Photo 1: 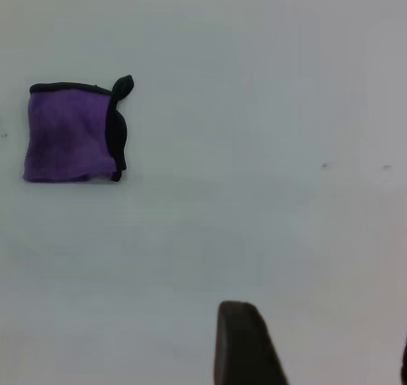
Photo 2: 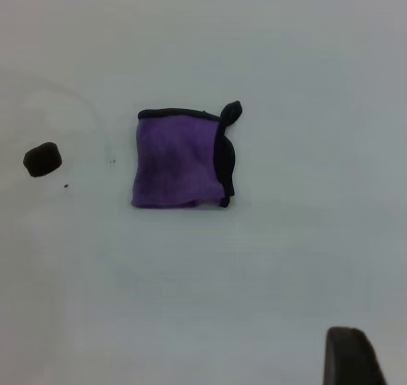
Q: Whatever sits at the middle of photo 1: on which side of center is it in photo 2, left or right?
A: right
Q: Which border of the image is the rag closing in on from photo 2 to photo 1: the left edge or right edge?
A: left edge
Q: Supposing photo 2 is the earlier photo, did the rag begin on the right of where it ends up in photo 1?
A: yes
